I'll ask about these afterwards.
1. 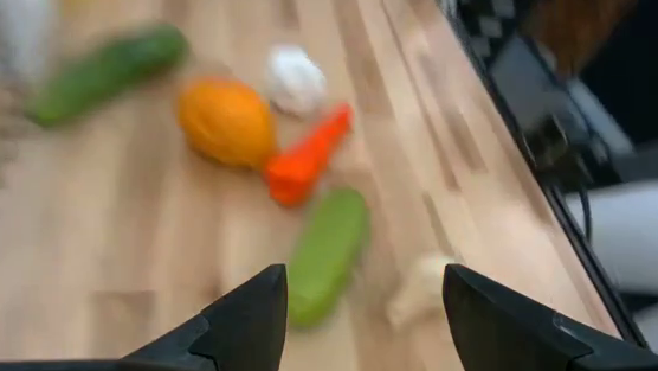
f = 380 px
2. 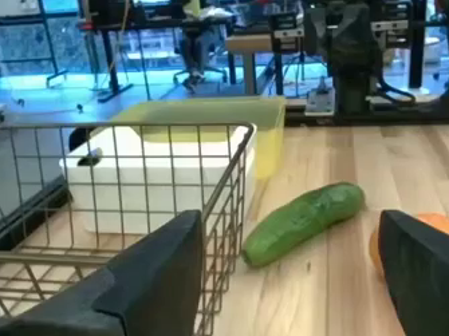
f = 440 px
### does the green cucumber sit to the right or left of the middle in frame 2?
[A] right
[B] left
[A] right

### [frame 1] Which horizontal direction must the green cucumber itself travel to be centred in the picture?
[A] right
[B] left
[A] right

